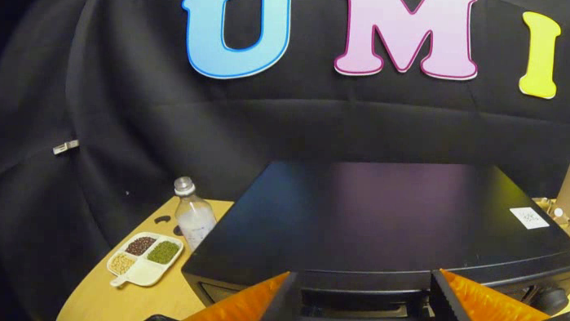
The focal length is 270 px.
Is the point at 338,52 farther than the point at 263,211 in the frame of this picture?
Yes

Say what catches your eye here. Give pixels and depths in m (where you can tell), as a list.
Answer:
- black toaster oven (390, 223): 0.195 m
- clear bottle (192, 211)
- small white sticker (529, 217): 0.155 m

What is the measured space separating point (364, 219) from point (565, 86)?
0.81m

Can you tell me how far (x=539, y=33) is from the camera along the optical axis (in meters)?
0.39

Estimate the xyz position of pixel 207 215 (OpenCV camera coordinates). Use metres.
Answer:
(-0.111, 0.083, 0.355)

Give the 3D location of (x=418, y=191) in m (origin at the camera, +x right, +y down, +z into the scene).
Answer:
(0.129, 0.035, 0.235)

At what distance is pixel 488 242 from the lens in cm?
14.5

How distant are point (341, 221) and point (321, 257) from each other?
0.05 metres

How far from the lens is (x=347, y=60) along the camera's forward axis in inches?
22.11

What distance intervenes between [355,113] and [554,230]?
517mm

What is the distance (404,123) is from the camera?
1.911 ft

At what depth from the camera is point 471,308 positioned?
74mm

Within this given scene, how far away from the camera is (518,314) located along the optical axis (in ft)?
0.18

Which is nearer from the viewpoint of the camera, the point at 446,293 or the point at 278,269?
the point at 446,293

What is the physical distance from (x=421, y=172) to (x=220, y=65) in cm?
56.4

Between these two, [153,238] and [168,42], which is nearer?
[153,238]

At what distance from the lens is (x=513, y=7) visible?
389mm

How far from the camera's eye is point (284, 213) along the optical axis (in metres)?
0.23
